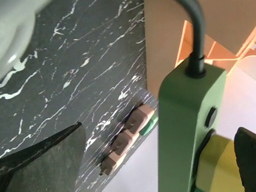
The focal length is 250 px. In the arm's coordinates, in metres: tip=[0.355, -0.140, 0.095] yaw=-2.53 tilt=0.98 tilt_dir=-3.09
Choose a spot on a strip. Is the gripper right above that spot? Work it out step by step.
Strip: at (184, 147)
Spot straight below the gripper: (61, 50)
Offset right in the picture: about 0.002 m
Offset up in the picture: about -0.017 m
Picture right, in the arm's axes = (cos(yaw), sin(yaw)) = (cos(-2.53), sin(-2.53)) = (-0.819, -0.574)
Picture up, in the arm's axes = (-sin(yaw), cos(yaw)) = (0.574, -0.819)
Move = offset right * picture right + offset up * picture up = 0.002 * (-0.819, -0.574) + (-0.017) * (0.574, -0.819) = (-0.011, 0.013) m
New position = tip + move = (0.355, -0.140) + (-0.011, 0.013) = (0.344, -0.127) m
Distance to move = sqrt((-0.011)^2 + 0.013^2) = 0.017 m
Lined up (within 0.02 m)? 0.017 < 0.02, so yes
